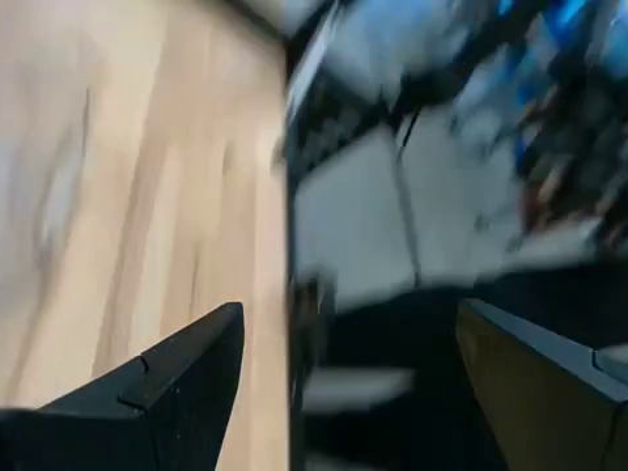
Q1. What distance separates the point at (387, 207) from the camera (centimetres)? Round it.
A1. 245

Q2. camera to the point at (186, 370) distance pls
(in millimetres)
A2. 70

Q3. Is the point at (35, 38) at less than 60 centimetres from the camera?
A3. yes

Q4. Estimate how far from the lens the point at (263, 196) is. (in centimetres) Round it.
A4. 52

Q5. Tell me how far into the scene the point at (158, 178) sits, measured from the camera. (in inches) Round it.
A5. 16

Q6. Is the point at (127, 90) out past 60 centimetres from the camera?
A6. no

